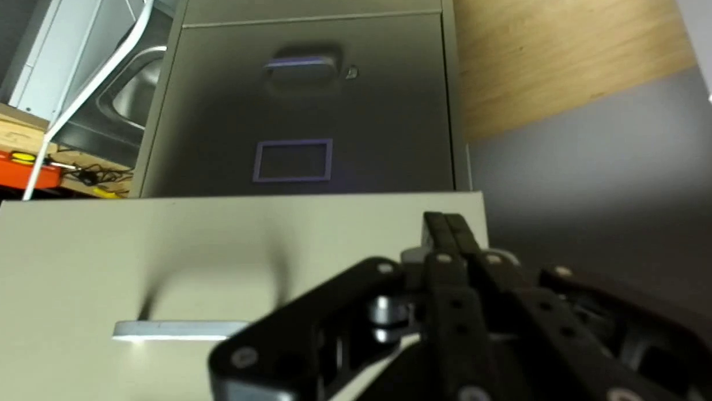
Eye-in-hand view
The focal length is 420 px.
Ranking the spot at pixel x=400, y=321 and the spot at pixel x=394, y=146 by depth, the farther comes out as the spot at pixel x=394, y=146.
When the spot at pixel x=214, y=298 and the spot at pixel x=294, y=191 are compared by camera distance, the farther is the spot at pixel x=294, y=191.
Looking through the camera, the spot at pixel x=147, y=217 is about 29.8 centimeters away.
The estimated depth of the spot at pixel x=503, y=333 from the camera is 10.5 centimeters.
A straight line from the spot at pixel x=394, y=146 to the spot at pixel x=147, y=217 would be 26.5 centimeters long.
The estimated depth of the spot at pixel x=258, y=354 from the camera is 8.6 centimeters.
